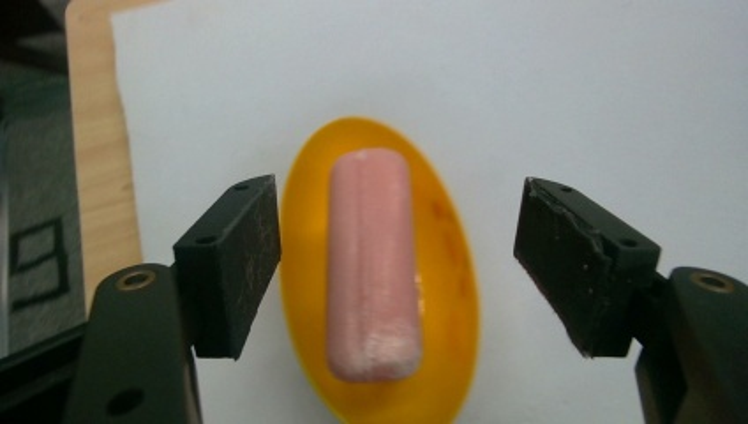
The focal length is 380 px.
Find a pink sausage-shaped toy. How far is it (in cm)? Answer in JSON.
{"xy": [374, 343], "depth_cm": 10.7}
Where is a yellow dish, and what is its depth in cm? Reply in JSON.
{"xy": [417, 400], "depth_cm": 13.3}
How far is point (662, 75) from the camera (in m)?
0.251
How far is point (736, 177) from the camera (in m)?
0.220
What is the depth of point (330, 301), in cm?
11.6
